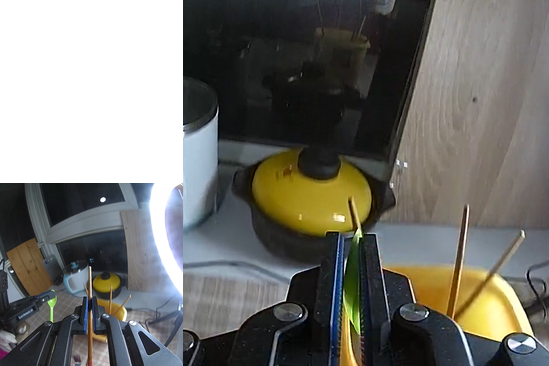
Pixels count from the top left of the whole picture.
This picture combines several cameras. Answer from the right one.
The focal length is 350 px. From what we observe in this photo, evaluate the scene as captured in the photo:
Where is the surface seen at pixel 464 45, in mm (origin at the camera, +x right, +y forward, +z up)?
(128, 409, 173)

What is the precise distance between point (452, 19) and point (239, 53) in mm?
307

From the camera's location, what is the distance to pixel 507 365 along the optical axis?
6.6 cm

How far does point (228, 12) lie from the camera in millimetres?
425

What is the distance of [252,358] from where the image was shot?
65 millimetres

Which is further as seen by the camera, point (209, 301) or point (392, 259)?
point (392, 259)

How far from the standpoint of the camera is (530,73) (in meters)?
0.440

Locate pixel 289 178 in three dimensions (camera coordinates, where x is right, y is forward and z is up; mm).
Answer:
(-86, 386, 4)

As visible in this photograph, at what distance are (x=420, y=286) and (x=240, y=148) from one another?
1.290ft

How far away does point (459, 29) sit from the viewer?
1.301 feet

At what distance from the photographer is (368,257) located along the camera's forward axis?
0.347 ft

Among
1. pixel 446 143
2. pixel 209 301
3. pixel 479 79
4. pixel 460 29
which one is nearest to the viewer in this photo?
pixel 209 301

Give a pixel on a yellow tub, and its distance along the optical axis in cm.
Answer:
(494, 296), 26.9 cm

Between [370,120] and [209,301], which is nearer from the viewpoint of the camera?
[209,301]

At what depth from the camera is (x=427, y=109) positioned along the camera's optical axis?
0.445m

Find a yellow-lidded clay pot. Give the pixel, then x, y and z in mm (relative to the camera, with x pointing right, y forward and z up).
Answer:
[313,194], at (-57, 378, -13)

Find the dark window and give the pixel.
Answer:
(233, 52)

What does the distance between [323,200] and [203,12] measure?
1.058ft

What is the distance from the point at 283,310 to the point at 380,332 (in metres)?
0.024

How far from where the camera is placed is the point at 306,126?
1.833ft
